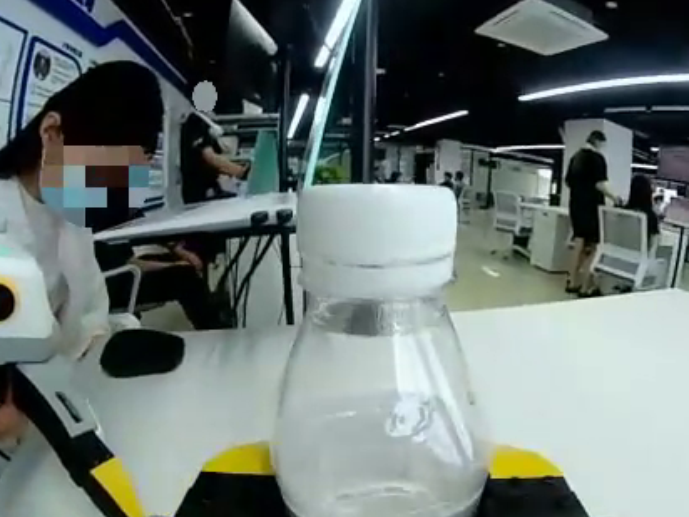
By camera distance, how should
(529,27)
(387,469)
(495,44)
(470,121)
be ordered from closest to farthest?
(387,469) < (529,27) < (495,44) < (470,121)

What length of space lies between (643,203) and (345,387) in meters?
2.819

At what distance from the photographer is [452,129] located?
15.638 ft

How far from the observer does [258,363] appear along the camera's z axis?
1.110 feet

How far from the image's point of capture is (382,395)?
6.1 centimetres

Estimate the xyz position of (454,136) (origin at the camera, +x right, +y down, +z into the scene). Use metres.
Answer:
(1.554, -1.813, 4.787)

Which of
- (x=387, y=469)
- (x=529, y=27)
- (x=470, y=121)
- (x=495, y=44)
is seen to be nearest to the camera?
(x=387, y=469)

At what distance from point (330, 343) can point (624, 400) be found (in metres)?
0.337

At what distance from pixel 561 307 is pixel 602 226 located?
2249 millimetres

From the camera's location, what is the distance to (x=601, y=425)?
21.1cm

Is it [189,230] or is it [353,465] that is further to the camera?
[189,230]

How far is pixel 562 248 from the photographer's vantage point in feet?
10.434

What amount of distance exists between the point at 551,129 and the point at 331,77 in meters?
5.430

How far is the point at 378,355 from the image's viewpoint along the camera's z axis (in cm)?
6.2

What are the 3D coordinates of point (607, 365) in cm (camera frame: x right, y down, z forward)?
(29.4, 11.5, 30.3)

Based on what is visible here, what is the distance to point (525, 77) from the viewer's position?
12.198 feet

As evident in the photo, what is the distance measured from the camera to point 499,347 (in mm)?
367

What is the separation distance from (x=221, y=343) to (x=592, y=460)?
0.380 meters

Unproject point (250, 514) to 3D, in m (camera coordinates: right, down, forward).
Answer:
(-0.022, 0.054, 0.060)

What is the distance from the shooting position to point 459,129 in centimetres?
474.9

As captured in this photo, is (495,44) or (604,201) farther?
(495,44)

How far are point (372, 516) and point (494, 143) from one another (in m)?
5.410

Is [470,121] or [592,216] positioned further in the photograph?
[470,121]
